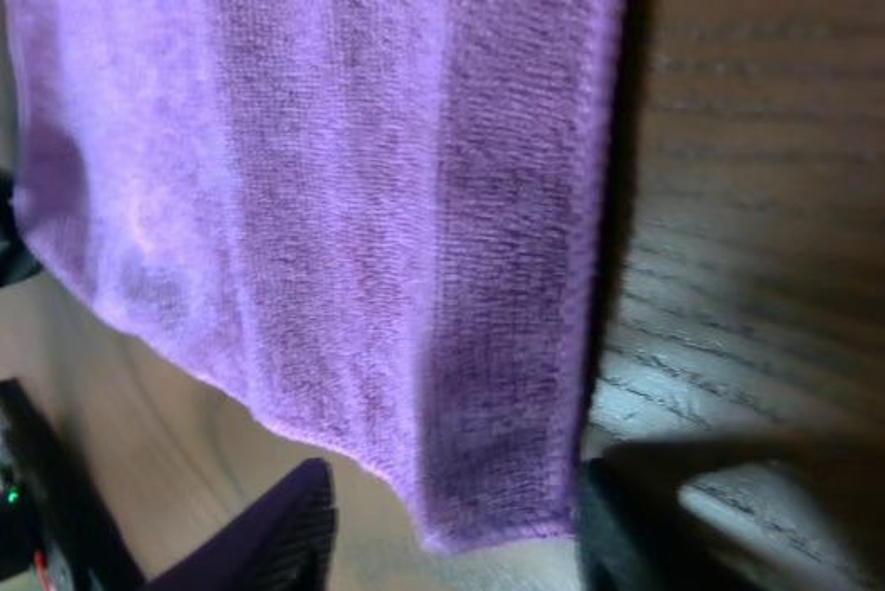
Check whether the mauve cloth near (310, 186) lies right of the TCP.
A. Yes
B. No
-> B
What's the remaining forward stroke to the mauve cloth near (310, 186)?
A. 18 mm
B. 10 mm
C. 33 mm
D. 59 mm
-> D
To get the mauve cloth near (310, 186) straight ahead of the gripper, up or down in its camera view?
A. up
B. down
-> A
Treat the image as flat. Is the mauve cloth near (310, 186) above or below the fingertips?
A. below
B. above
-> B
